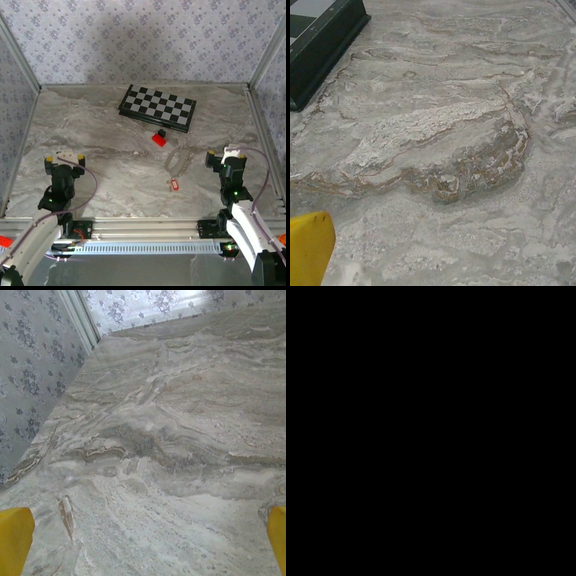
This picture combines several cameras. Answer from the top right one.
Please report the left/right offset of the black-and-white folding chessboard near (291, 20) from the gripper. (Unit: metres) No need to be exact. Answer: Around 0.18 metres to the left.
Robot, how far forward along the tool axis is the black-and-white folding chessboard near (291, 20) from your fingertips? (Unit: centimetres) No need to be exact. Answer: That'd be 22 centimetres.
